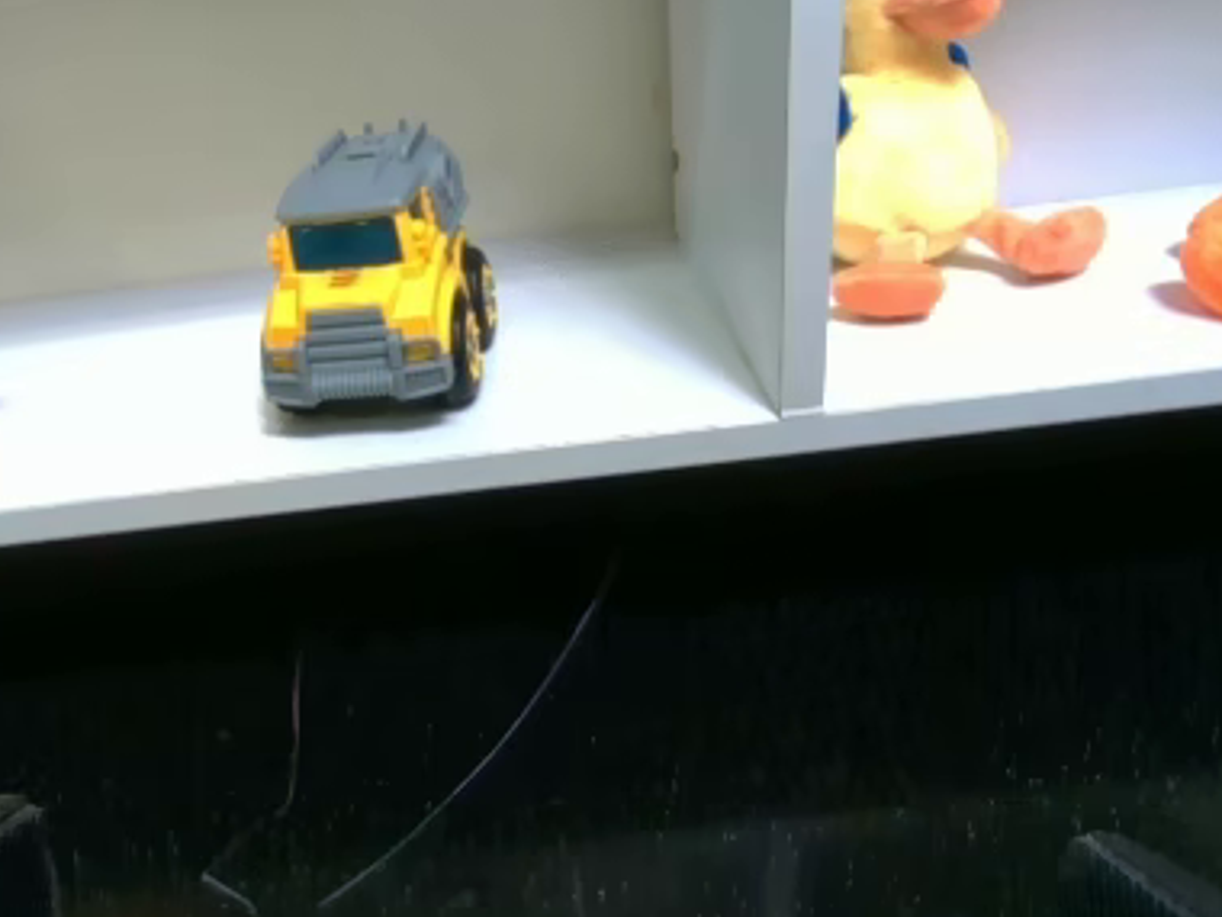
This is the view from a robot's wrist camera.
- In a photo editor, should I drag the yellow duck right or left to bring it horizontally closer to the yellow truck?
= left
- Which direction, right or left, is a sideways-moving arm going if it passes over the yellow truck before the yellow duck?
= right
